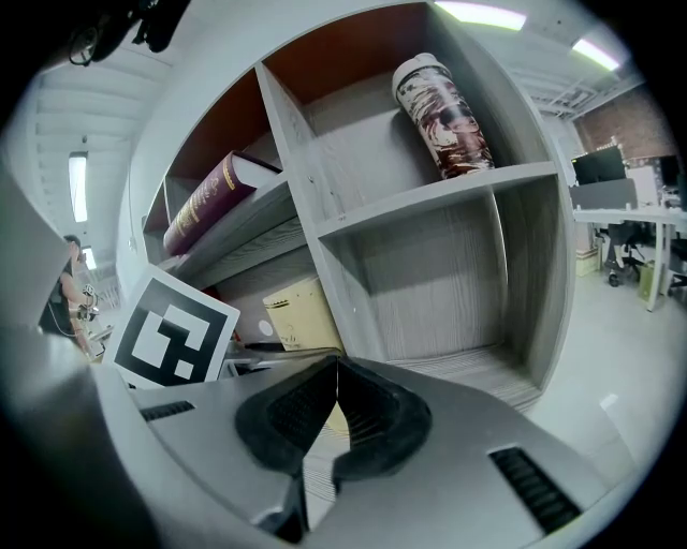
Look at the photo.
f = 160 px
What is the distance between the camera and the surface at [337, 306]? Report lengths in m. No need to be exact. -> 0.16 m
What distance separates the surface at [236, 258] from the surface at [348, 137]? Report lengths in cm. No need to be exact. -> 34 cm
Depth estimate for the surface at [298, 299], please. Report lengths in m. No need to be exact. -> 0.15 m
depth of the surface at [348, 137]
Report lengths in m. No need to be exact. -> 0.22 m
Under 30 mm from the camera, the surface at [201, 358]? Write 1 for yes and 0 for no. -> 0
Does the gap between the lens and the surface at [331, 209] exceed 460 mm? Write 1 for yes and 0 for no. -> 0
